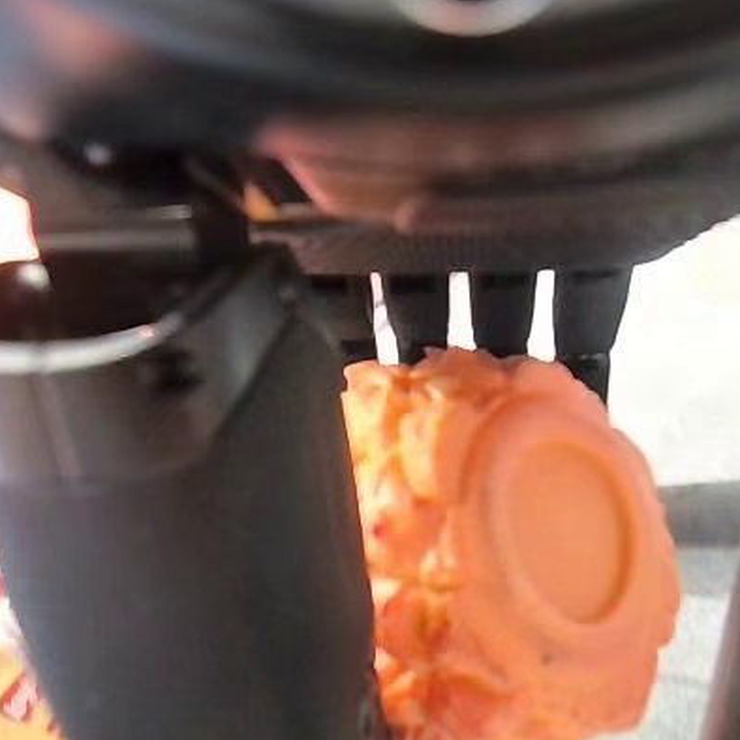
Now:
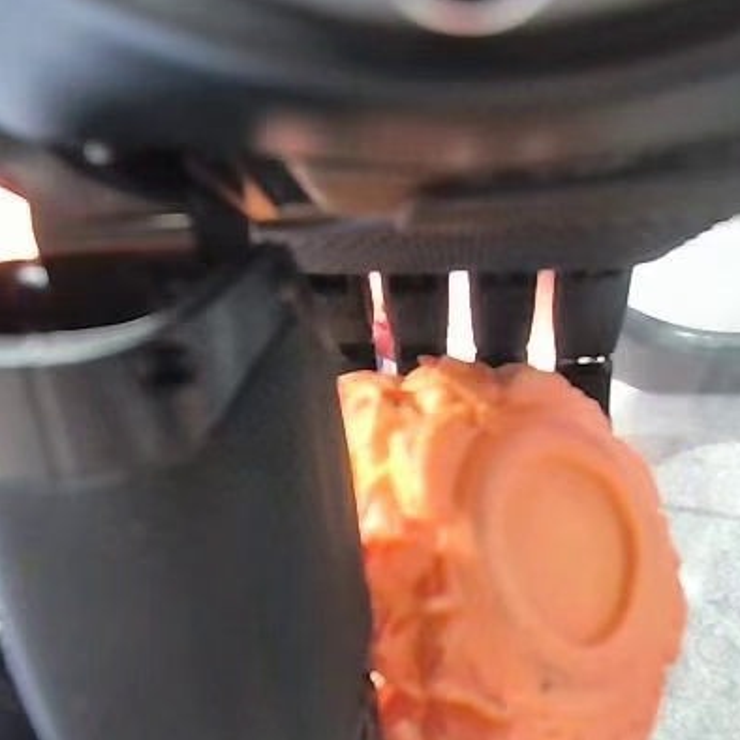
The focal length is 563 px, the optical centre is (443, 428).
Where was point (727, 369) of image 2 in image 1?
hidden
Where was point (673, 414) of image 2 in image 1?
hidden
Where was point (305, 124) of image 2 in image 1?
on the gripper
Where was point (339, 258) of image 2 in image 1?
on the gripper
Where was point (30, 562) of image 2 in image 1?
on the gripper
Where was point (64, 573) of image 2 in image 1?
on the gripper
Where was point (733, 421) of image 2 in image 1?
hidden
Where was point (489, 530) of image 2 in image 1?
moved
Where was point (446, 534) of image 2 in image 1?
moved
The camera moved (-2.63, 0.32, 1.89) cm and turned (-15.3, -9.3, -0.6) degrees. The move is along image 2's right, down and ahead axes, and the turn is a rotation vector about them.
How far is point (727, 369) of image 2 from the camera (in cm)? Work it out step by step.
Same point in image 1: hidden, so can't triangulate
Depth ≈ 64.2 cm
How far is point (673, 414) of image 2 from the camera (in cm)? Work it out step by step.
Same point in image 1: hidden, so can't triangulate
Depth ≈ 69.9 cm
